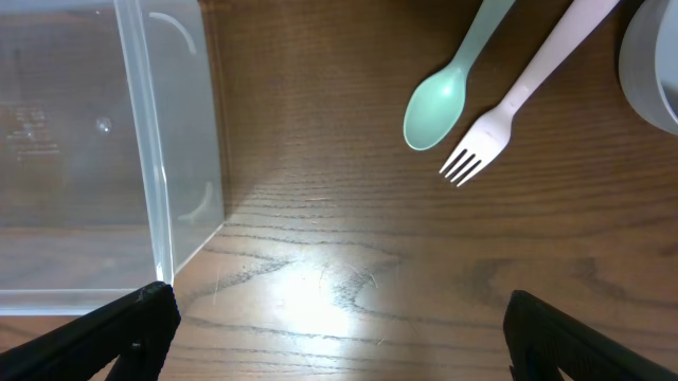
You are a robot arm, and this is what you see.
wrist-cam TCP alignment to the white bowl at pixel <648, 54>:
16.9 cm to the right, 6.1 cm up.
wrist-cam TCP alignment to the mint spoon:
6.5 cm to the right, 3.4 cm up.
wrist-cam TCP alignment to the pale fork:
9.5 cm to the right, 0.6 cm up.
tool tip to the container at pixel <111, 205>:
24.2 cm.
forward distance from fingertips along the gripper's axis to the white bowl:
12.8 cm.
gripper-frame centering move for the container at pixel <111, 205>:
17.4 cm to the left, 5.0 cm down.
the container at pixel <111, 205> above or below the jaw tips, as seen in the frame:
Above.
